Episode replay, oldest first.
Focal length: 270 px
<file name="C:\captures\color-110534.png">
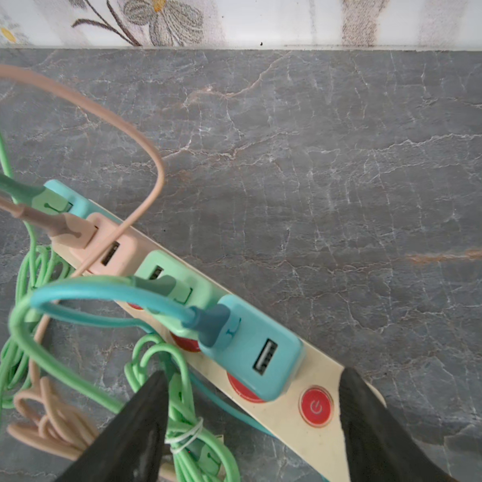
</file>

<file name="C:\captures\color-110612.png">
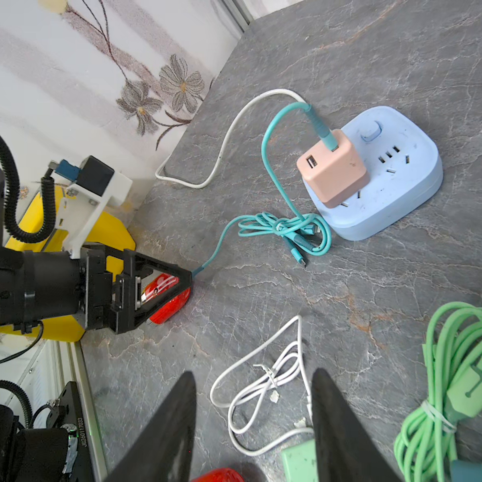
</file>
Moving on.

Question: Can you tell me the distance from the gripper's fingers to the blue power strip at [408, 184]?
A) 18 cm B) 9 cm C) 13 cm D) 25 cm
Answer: A)

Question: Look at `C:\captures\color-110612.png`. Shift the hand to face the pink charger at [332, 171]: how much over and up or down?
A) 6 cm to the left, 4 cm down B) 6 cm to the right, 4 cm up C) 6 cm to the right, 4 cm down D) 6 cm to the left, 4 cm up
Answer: B)

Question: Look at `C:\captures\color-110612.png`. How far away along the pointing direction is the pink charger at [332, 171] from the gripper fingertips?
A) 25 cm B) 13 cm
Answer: B)

